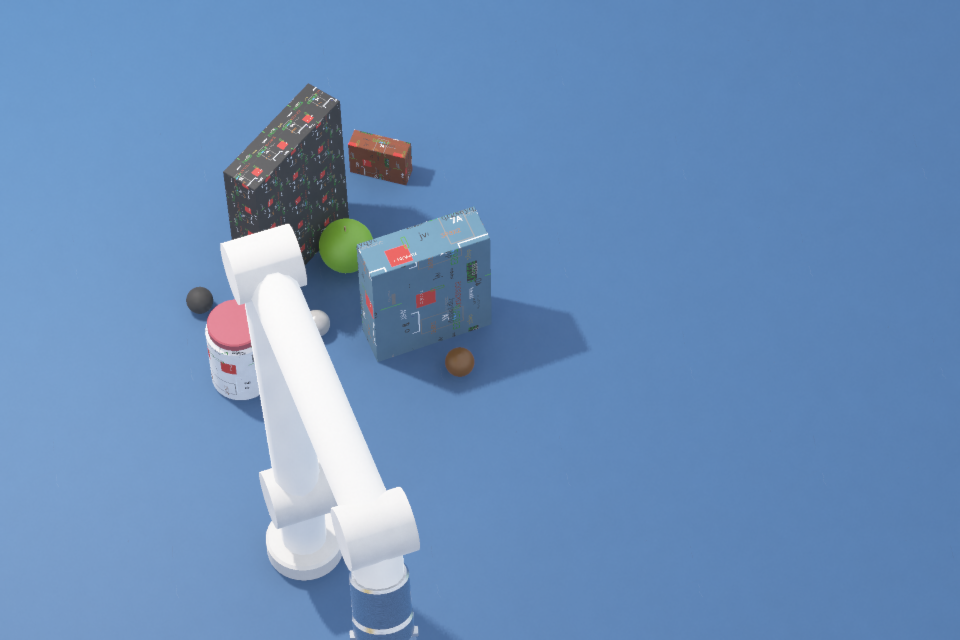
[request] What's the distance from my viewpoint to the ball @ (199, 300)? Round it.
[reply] I'd say 16 feet.
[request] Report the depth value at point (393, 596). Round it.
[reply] That's 13 feet.
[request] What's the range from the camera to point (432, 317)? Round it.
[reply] 15 feet.
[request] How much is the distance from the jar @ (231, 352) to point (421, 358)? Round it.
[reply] 1 foot or so.
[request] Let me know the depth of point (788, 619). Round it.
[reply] About 15 feet.
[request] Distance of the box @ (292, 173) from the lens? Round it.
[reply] Depth: 15 feet.
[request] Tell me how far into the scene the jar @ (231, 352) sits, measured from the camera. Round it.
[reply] Its depth is about 15 feet.
